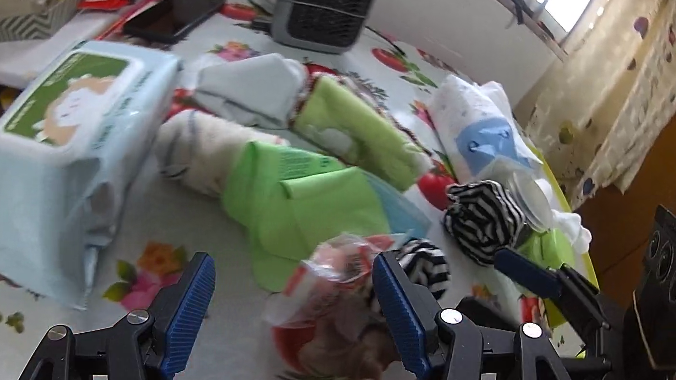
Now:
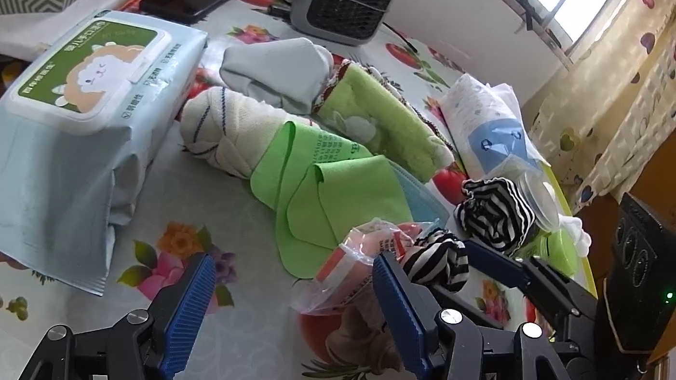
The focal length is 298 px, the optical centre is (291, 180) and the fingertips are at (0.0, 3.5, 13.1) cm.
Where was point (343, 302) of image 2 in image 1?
[313, 316]
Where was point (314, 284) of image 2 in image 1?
[284, 298]
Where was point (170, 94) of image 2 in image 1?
[140, 122]
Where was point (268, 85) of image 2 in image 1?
[241, 104]
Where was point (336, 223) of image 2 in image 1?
[310, 236]
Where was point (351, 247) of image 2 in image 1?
[318, 262]
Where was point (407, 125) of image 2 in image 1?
[381, 134]
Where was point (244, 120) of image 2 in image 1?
[212, 142]
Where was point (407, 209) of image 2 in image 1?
[383, 219]
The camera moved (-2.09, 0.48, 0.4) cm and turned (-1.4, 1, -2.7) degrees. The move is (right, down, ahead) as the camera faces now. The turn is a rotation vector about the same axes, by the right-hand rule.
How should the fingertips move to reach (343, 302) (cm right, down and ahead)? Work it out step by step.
Match in image 1: (313, 316)
Lens distortion: small
With the camera's turn undone = (313, 316) rotated by (1.4, -1, 2.7) degrees = (301, 308)
Parallax in x = 301 − 343 = -42 px
Pixels from centre = 301 − 291 = 10 px
Depth = (focal length × move right − pixels from centre × move ahead) / parallax = (298 × (-2.09) − 10 × 0.4) / (-42) = (-622.82 − 4) / (-42) = -626.82 / (-42) = 14.9 cm
Right of the camera ≈ 2.8 cm
Down from the camera ≈ 6.6 cm
From the fingertips = (right, down, depth) − fingertips = (2.8, 6.6, 14.9) − (0.0, 3.5, 13.1) = (2.8, 3.1, 1.8) cm
Would closing now pinch that exact spot? no
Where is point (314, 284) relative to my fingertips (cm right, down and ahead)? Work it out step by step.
Match in image 1: (284, 298)
Lens distortion: small
With the camera's turn undone = (284, 298) rotated by (1.4, -1, 2.7) degrees = (274, 289)
Parallax in x = 274 − 314 = -40 px
Pixels from centre = 274 − 291 = -17 px
Depth = (focal length × move right − pixels from centre × move ahead) / parallax = (298 × (-2.09) − (-17) × 0.4) / (-40) = (-622.82 − (-6.8)) / (-40) = -616.02 / (-40) = 15.4 cm
Right of the camera ≈ 1.2 cm
Down from the camera ≈ 5.7 cm
From the fingertips = (right, down, depth) − fingertips = (1.2, 5.7, 15.4) − (0.0, 3.5, 13.1) = (1.2, 2.2, 2.3) cm
Would closing now pinch that exact spot? no
